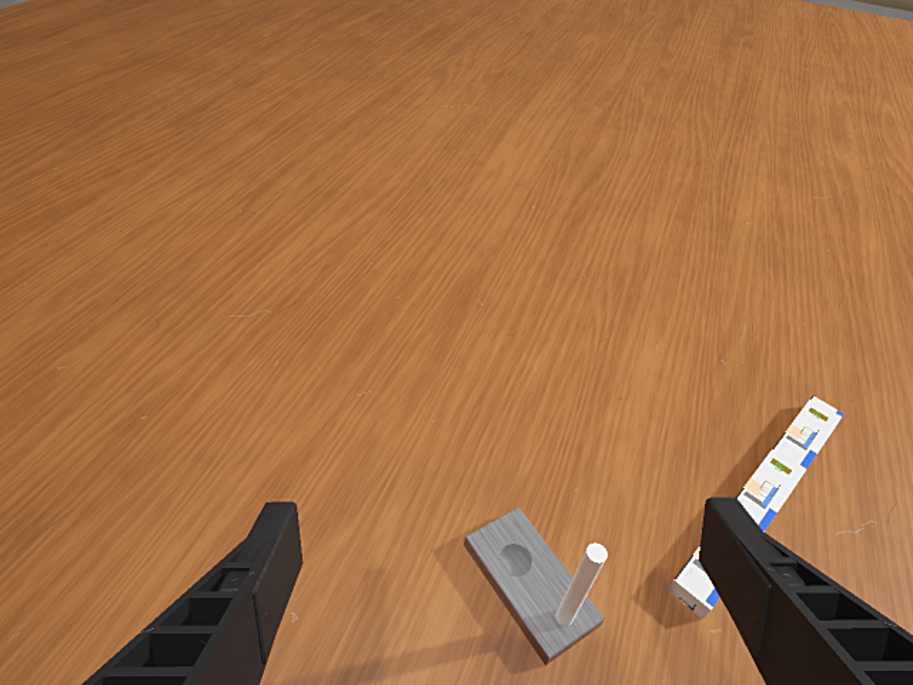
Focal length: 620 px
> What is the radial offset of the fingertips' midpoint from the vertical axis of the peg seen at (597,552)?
approximately 47 millimetres
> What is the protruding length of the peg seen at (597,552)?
approximately 57 millimetres
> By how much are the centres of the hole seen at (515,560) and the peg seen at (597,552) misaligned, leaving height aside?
approximately 31 millimetres
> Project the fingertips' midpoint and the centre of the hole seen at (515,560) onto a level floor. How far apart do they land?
approximately 50 millimetres
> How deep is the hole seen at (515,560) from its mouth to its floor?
approximately 5 millimetres
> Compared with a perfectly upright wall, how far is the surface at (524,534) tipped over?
approximately 90 deg
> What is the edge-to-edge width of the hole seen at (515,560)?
approximately 15 millimetres
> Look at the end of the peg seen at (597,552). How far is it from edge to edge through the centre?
approximately 7 millimetres
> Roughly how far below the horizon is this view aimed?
approximately 44 deg
